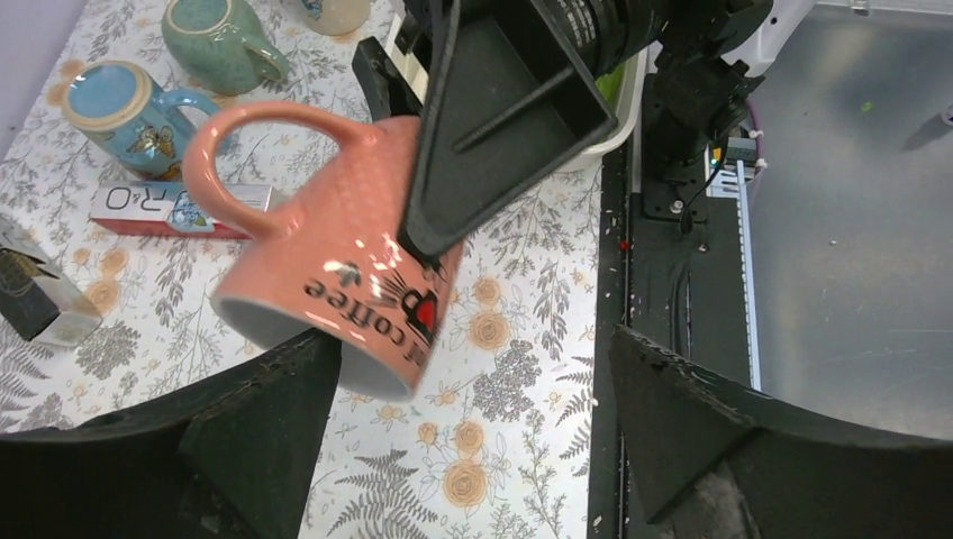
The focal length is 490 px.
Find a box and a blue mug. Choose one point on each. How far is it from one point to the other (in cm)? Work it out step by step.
Box: pixel (47, 309), depth ~ 45.0 cm
Blue mug: pixel (120, 109), depth ~ 45.3 cm
Offset across the image ~ 20.1 cm
Depth offset = 45.3 - 45.0 = 0.3 cm
Total distance = sqrt(offset across the image**2 + depth offset**2) = sqrt(20.1**2 + 0.3**2) = 20.1 cm
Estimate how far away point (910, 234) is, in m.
0.53
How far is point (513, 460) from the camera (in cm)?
45.1
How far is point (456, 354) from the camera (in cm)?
48.5
